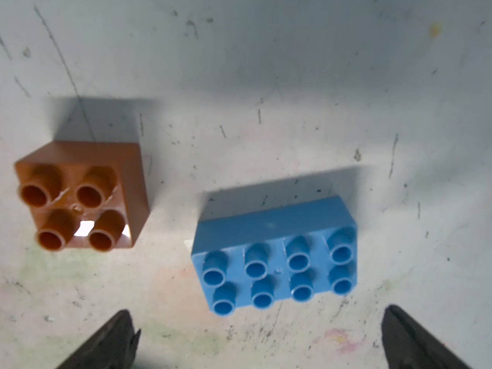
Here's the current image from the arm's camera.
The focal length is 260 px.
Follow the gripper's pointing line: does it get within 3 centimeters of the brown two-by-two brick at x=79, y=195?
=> no
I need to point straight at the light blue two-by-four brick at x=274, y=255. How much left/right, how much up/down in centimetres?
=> 0.8 centimeters to the right / 1.4 centimeters up
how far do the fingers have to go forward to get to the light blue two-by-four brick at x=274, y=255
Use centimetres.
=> 1.5 centimeters
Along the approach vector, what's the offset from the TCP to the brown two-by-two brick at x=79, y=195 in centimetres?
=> 0.8 centimeters
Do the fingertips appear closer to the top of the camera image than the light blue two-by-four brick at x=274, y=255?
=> no
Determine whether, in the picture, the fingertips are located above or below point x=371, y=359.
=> above
